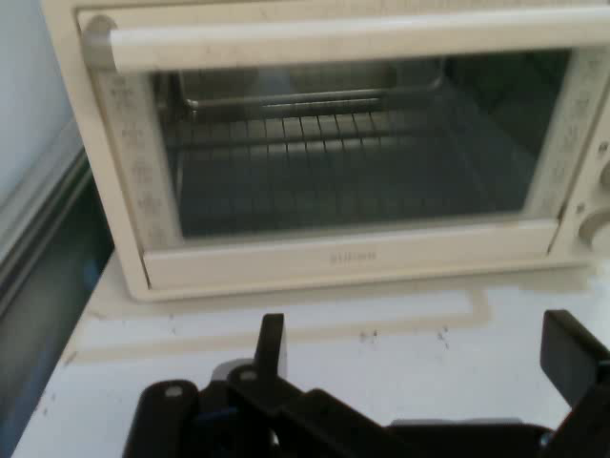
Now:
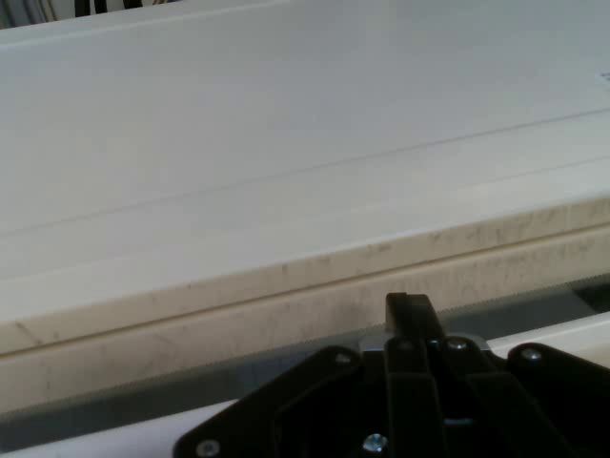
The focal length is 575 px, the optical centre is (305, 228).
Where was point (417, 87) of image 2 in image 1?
out of view
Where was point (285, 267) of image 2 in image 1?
out of view
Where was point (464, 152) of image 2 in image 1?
out of view
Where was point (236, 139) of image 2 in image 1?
out of view
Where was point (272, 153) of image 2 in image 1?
out of view
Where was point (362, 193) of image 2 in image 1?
out of view
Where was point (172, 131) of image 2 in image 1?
out of view
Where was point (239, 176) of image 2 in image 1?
out of view
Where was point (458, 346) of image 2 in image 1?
on the gripper
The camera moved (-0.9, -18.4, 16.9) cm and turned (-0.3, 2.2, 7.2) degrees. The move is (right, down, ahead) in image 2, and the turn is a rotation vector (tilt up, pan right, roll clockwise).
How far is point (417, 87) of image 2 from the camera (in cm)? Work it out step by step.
Same point in image 1: out of view, so can't triangulate
Depth by eye ≈ 33.1 cm
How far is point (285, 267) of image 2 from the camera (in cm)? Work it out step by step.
Same point in image 1: out of view, so can't triangulate
Depth by eye ≈ 23.2 cm
